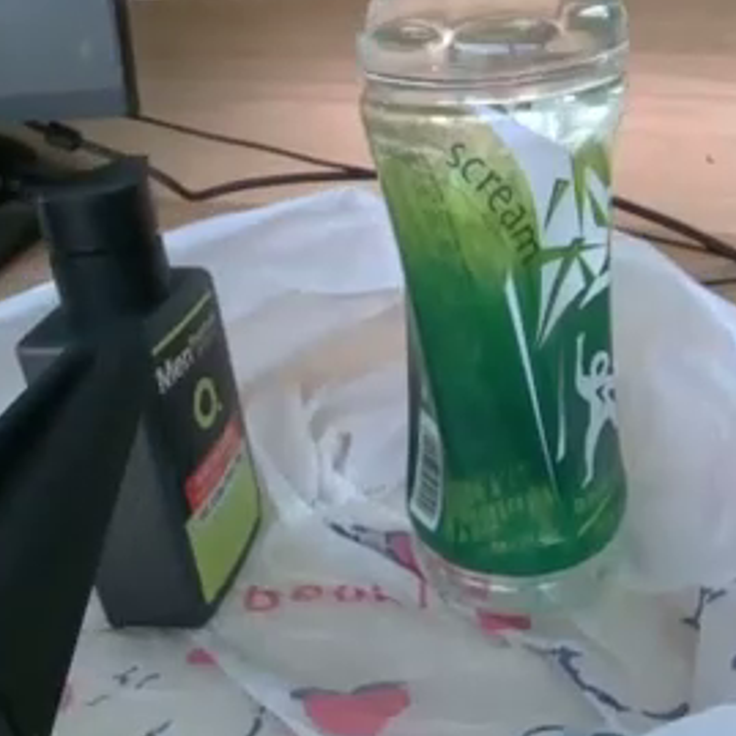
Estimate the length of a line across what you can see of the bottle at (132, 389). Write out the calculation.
Real size ≈ 14.0 cm
Endpoints: (79, 176), (191, 625)
Size in pixels = sqrt((191 - 79)^2 + (625 - 176)^2) = 463 px
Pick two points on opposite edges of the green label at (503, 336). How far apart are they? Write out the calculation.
Real size ≈ 5.6 cm
Endpoints: (408, 344), (610, 328)
Size in pixels = sqrt((610 - 408)^2 + (344 - 328)^2) = 203 px
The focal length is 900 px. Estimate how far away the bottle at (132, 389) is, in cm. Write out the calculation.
Distance = focal length * real size / size in pixels = 900 * 14.0 / 463 = 27.2 cm
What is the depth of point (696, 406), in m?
0.256
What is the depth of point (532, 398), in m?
0.247
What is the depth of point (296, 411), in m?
0.350
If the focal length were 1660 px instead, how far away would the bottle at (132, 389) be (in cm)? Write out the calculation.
Distance = focal length * real size / size in pixels = 1660 * 14.0 / 463 = 50.2 cm
